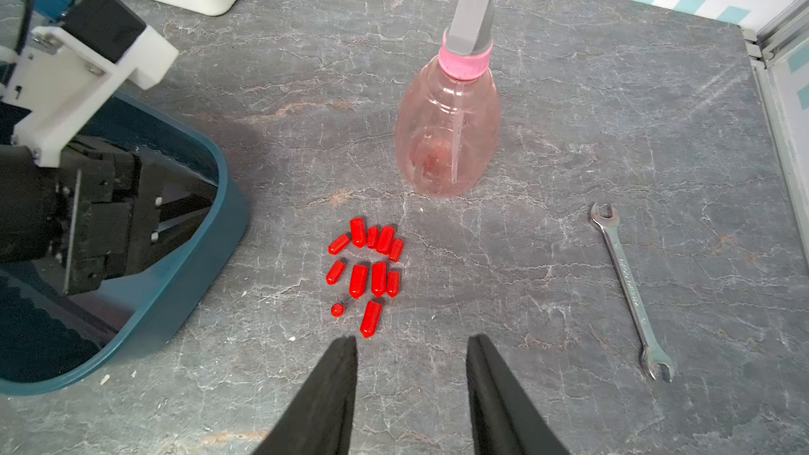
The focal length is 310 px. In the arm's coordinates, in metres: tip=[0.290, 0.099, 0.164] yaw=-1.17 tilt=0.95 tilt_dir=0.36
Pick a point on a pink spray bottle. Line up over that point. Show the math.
Pink spray bottle: pixel (449, 109)
Where the gripper would land: (402, 359)
Offset right in the image ≈ 0.025 m
Offset up in the image ≈ 0.137 m
Image right, in the arm's axes = (cos(yaw), sin(yaw)) = (cos(-1.17), sin(-1.17)) = (0.390, -0.921)
Image up, in the arm's axes = (-sin(yaw), cos(yaw)) = (0.921, 0.390)
Move = offset right · image right + offset up · image up = 0.025 · (0.390, -0.921) + 0.137 · (0.921, 0.390) = (0.136, 0.030) m
New position = tip + move = (0.290, 0.099) + (0.136, 0.030) = (0.426, 0.129) m
Length of the move = √(0.136² + 0.030²) = 0.139 m
Lined up before the move (within 0.02 m)? 0.139 ≥ 0.02, so no
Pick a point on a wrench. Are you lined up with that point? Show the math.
Wrench: pixel (658, 364)
Where the gripper would land: (402, 359)
Offset right in the image ≈ 0.200 m
Offset up in the image ≈ -0.001 m
Image right, in the arm's axes = (cos(yaw), sin(yaw)) = (cos(-1.17), sin(-1.17)) = (0.390, -0.921)
Image up, in the arm's axes = (-sin(yaw), cos(yaw)) = (0.921, 0.390)
Move = offset right · image right + offset up · image up = 0.200 · (0.390, -0.921) + (-0.001) · (0.921, 0.390) = (0.077, -0.185) m
New position = tip + move = (0.290, 0.099) + (0.077, -0.185) = (0.367, -0.086) m
Length of the move = √(0.077² + (-0.185)²) = 0.200 m
Lined up (within 0.02 m)? 0.200 ≥ 0.02, so no
